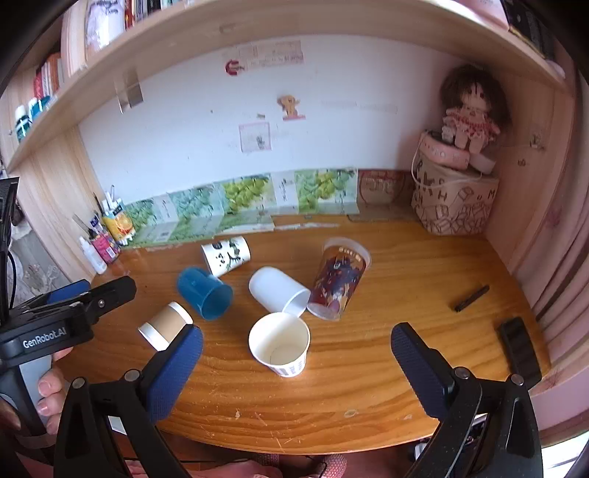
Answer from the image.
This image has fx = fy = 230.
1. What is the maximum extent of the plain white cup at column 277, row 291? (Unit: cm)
Around 10.2 centimeters
